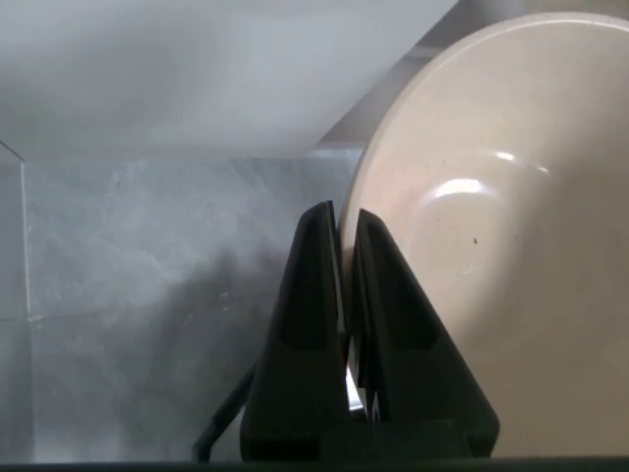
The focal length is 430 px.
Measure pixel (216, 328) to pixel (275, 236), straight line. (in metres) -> 0.187 m
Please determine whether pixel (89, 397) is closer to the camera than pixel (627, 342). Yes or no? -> No
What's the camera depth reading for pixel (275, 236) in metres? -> 0.764 m
